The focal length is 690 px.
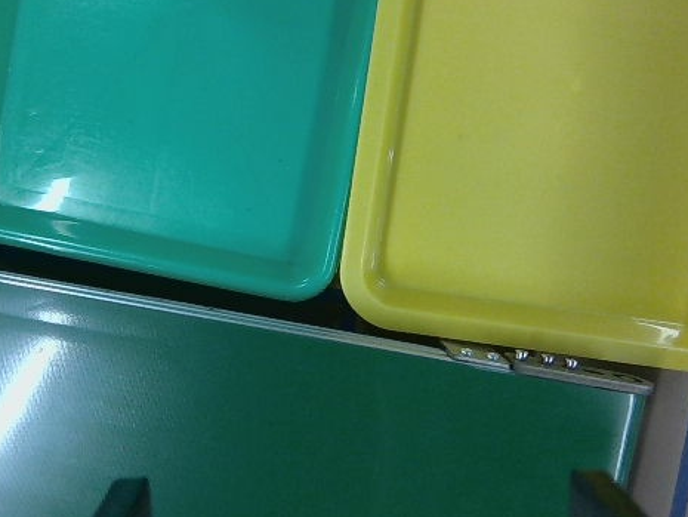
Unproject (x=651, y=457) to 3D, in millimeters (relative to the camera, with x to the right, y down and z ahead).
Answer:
(202, 131, 468)

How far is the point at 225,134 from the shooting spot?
43.5 centimetres

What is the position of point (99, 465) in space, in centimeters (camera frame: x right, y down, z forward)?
(-13.9, 11.8, 38.8)

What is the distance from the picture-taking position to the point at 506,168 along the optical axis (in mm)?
443

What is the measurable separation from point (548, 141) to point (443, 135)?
2.61 inches

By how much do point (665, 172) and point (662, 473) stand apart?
0.649 feet

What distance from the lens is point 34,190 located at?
0.434m

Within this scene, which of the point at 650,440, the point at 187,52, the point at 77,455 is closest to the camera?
the point at 77,455

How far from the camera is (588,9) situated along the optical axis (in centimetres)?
43.4

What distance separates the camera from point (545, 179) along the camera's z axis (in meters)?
0.445

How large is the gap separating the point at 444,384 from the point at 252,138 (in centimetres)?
19.2

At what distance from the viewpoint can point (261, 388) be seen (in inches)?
15.19

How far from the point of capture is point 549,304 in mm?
453

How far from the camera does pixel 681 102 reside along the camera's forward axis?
0.442 meters

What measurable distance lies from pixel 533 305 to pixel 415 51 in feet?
0.588

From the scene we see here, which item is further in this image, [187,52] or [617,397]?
[187,52]

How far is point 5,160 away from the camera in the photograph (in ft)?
1.412

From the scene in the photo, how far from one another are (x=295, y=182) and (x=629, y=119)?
214mm

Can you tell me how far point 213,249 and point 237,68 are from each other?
0.381 feet

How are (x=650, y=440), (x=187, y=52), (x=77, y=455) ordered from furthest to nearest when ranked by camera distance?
(x=650, y=440) > (x=187, y=52) > (x=77, y=455)

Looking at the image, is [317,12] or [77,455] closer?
[77,455]

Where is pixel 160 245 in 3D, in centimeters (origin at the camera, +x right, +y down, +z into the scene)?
(-11.7, -0.8, 43.3)

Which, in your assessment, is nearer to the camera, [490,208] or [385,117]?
[385,117]
